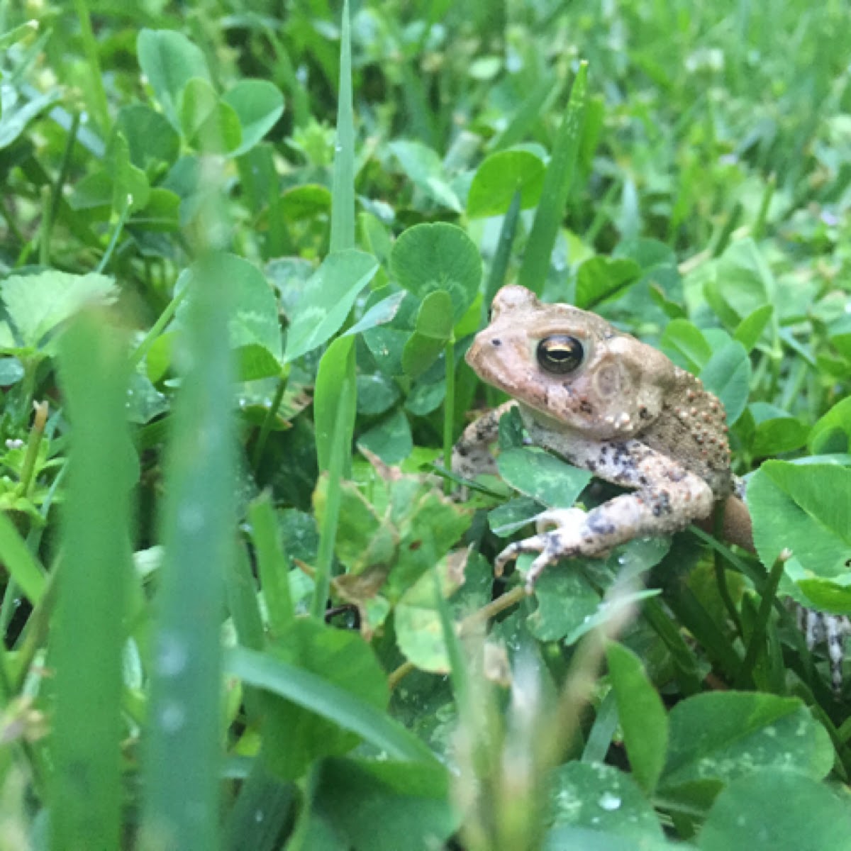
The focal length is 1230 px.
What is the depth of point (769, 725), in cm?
9.9
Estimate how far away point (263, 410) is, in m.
0.13
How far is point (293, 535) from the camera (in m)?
0.12
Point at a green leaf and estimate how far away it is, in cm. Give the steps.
Position in the image: (554, 188)
Edges: (529, 288), (587, 64)
Apparent size = sqrt((587 - 529)^2 + (288 - 64)^2) = 231 px
True size: about 2.8 cm
Depth = focal length * true size / apparent size = 1230 * 2.8 / 231 = 14.9 cm
